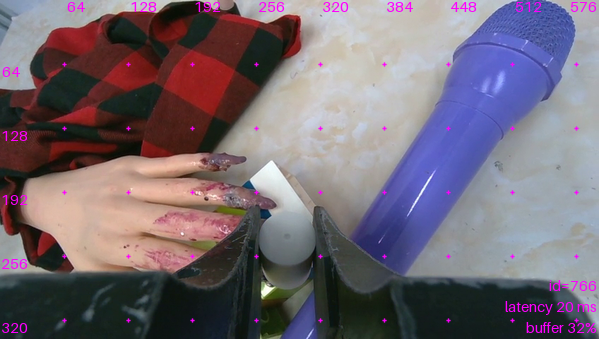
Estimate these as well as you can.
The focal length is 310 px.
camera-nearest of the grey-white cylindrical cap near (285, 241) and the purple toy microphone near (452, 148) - the grey-white cylindrical cap
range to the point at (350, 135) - 8.1 inches
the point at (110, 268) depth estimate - 7.3 inches
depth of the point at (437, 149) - 5.7 inches
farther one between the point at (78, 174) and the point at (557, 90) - the point at (78, 174)
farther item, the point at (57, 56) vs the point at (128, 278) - the point at (57, 56)
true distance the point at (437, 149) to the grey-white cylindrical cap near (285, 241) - 3.3 inches
